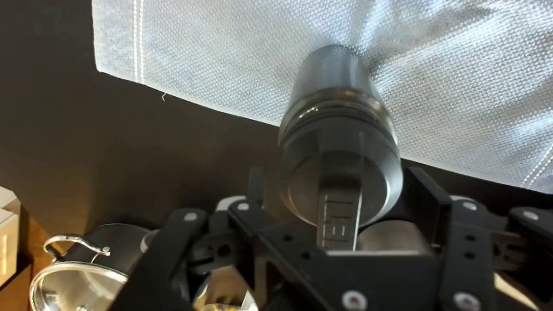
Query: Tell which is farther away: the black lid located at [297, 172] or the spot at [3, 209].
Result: The spot at [3, 209]
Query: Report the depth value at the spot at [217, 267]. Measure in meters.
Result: About 0.12 m
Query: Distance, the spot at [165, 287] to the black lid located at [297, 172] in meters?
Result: About 0.11 m
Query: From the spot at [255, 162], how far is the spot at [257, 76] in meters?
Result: About 0.13 m
